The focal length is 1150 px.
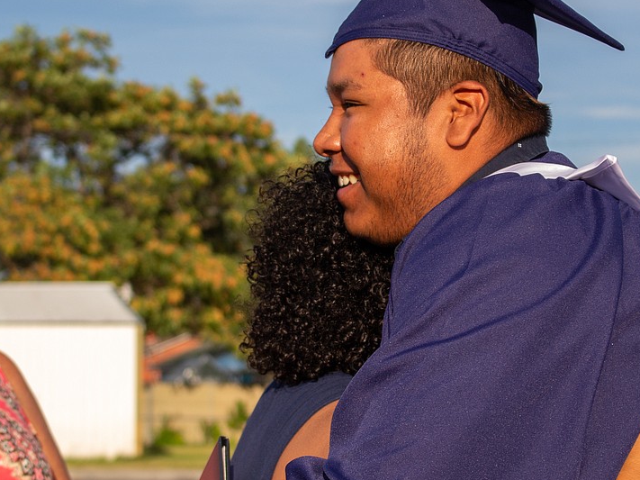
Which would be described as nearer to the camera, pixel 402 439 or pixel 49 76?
pixel 402 439

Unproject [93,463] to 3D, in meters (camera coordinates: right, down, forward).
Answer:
(-3.88, 3.82, 19.71)

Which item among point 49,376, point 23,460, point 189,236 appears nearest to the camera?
point 23,460

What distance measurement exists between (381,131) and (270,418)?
73 centimetres

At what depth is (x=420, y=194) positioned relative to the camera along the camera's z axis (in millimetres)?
1810

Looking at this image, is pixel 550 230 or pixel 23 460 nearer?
pixel 550 230

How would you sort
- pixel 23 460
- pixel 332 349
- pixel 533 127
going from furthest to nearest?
pixel 23 460, pixel 332 349, pixel 533 127

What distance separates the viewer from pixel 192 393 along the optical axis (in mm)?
23822

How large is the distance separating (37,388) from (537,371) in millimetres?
19357

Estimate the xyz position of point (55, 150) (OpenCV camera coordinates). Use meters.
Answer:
(-6.10, -2.05, 26.64)

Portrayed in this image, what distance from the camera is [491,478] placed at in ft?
4.80

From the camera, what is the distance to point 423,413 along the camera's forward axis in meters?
1.48

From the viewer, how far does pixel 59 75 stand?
26.3 m

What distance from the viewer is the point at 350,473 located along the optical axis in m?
1.48

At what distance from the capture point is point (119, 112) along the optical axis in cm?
2626

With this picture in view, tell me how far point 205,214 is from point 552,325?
83.3 feet

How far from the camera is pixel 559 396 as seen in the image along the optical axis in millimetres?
1503

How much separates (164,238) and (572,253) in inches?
965

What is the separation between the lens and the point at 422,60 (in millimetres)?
1822

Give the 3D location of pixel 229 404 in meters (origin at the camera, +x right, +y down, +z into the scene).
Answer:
(-1.90, 3.44, 24.01)

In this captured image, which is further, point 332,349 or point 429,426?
point 332,349

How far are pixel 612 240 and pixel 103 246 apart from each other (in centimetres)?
2421

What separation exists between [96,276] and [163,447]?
180 inches
